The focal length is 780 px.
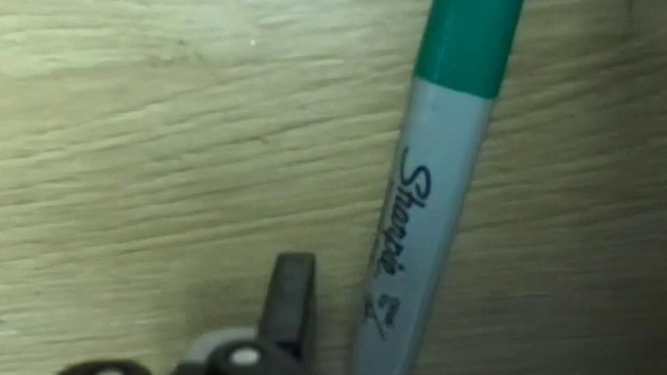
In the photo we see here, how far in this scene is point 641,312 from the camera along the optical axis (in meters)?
0.217

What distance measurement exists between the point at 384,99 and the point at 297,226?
42 millimetres

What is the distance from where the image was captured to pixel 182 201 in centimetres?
21.1

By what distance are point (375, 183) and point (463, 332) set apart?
0.051 metres

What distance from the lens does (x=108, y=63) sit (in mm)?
203

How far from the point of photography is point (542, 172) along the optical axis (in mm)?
207

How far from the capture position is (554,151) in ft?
0.676

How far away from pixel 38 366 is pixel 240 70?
0.104 m

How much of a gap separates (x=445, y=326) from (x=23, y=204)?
4.75 inches

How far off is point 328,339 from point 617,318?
0.083 meters

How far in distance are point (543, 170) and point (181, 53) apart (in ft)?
0.329

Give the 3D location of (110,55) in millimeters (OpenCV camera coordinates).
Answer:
(-57, -34, 202)

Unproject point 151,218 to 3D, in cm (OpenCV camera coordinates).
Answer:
(-4.9, 0.8, 21.3)

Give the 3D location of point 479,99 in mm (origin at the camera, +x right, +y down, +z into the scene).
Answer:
(35, -21, 183)

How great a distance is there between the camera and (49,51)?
0.663 feet

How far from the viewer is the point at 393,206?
0.194 meters

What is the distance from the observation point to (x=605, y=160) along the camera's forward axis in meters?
0.206

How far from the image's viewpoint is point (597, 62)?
200 millimetres
